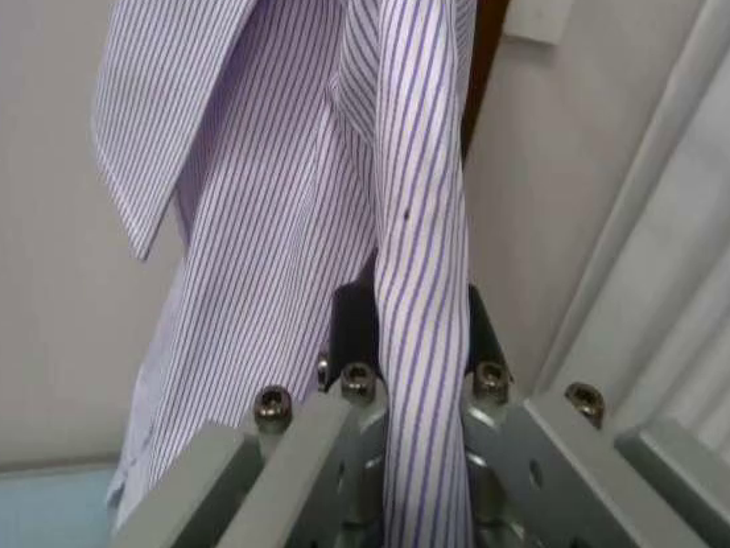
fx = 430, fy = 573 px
- Find the depth of the surface at (x=708, y=334).
- 0.568 meters
- how far the surface at (x=652, y=329) from the surface at (x=708, y=334)
- 0.064 meters
- Estimate the distance from the camera to the surface at (x=652, y=329).
- 0.619 meters
- is the camera less than 0.77 meters away from the surface at (x=726, y=444)
Answer yes or no.
- yes
- What's the spatial distance between the surface at (x=726, y=444) and the surface at (x=417, y=3)?
- 0.666 meters
- How far off is the surface at (x=398, y=15) from the surface at (x=685, y=299)?
- 0.655 meters
- For this image, determine the depth of the surface at (x=417, y=3).
- 0.105 meters
- the surface at (x=16, y=511) or the surface at (x=398, y=15) nearer to camera
- the surface at (x=398, y=15)
